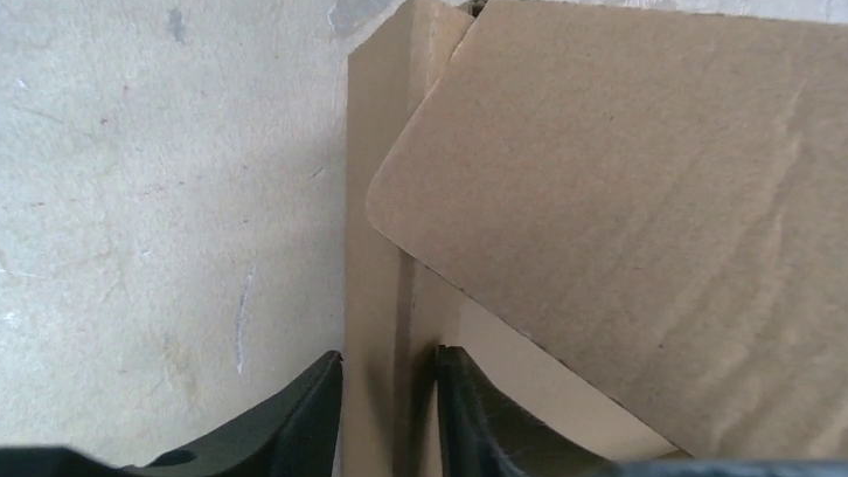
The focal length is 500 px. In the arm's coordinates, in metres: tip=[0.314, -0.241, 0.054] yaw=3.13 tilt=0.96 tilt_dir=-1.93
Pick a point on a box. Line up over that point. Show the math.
Box: at (630, 167)
Going straight down, the gripper lands at: (395, 354)
Offset right in the image ≈ 0.014 m
Offset up in the image ≈ 0.040 m
Image right, in the arm's axes = (cos(yaw), sin(yaw)) = (cos(3.13), sin(3.13)) = (-1.000, 0.012)
Image up, in the arm's axes = (-sin(yaw), cos(yaw)) = (-0.012, -1.000)
Move = offset right × image right + offset up × image up = 0.014 × (-1.000, 0.012) + 0.040 × (-0.012, -1.000) = (-0.014, -0.040) m
Target = tip + move = (0.314, -0.241) + (-0.014, -0.040) = (0.300, -0.281) m
Distance to move = √((-0.014)² + (-0.040)²) = 0.042 m
Already lined up (within 0.02 m)? 0.042 ≥ 0.02, so no
